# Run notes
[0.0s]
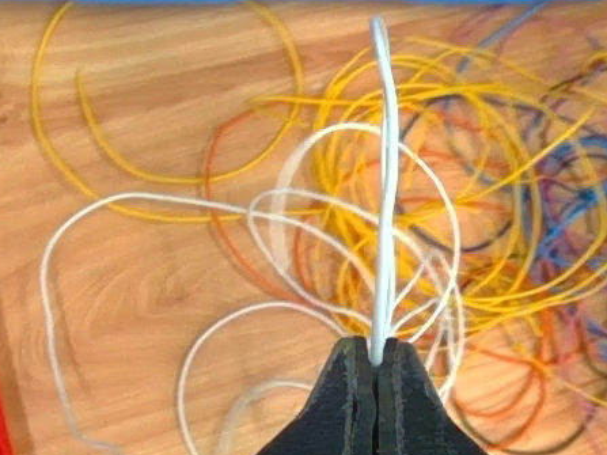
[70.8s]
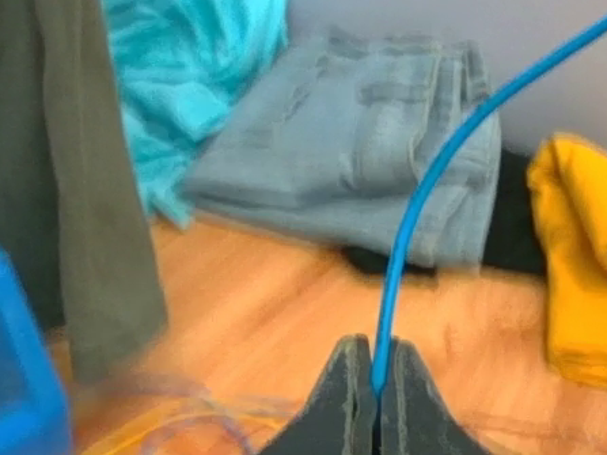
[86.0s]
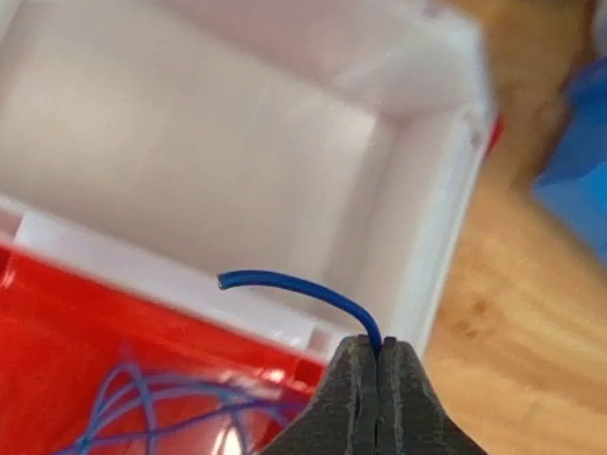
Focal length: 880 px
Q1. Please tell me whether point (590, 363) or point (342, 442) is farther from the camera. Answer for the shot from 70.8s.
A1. Point (590, 363).

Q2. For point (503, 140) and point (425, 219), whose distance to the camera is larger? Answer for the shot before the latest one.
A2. Point (503, 140).

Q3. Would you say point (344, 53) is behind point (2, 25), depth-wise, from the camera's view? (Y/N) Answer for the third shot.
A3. Y.

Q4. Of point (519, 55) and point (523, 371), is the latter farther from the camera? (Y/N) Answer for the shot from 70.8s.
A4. N.

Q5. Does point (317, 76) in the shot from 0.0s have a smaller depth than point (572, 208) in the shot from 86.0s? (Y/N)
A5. N.

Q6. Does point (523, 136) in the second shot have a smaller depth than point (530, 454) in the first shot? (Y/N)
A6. N.

